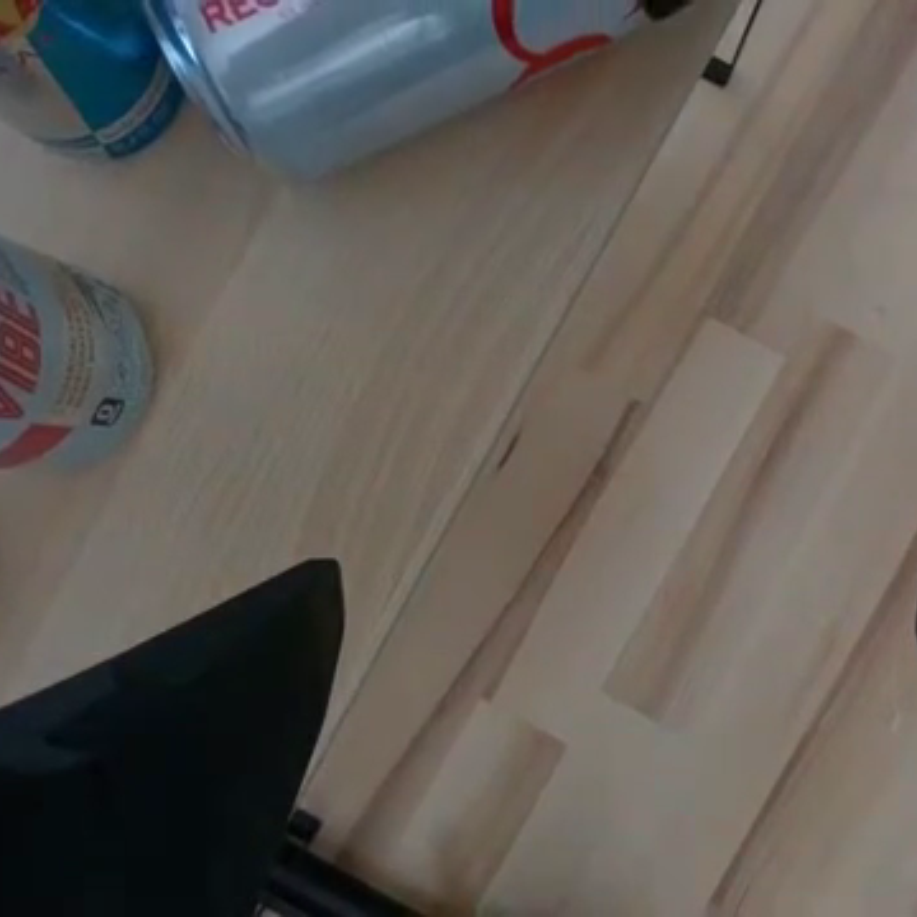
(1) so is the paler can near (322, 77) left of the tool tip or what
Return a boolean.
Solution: true
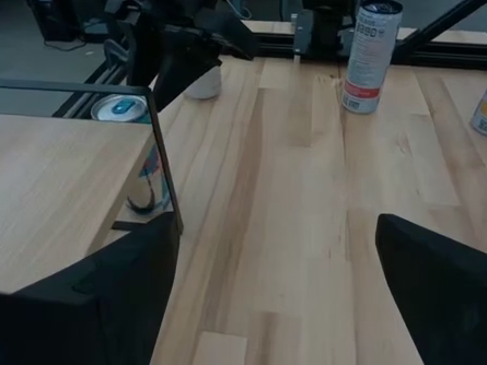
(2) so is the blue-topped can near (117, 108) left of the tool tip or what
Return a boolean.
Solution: true
